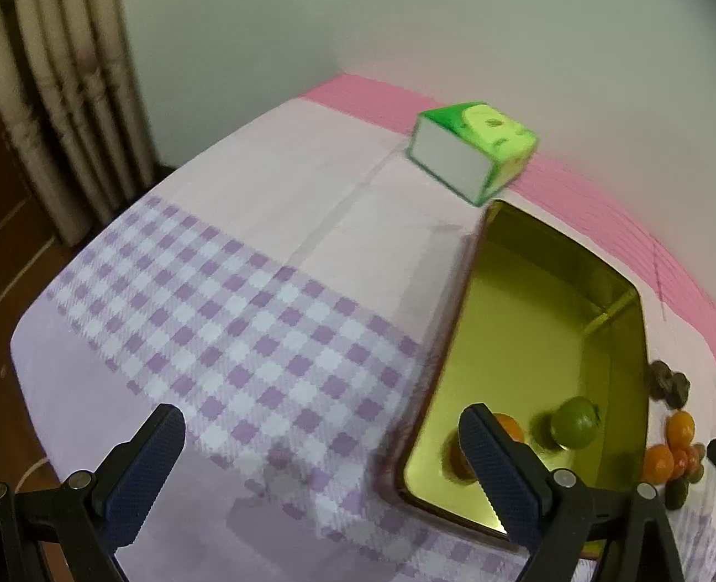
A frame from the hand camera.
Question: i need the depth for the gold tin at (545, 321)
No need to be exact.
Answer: 26 centimeters or so.

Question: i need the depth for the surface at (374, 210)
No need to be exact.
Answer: 30 centimeters or so.

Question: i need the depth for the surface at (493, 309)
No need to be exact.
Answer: 26 centimeters or so.

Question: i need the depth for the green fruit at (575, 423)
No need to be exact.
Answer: 19 centimeters or so.

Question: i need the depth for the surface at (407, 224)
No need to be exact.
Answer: 29 centimeters or so.

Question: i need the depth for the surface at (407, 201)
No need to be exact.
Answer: 31 centimeters or so.

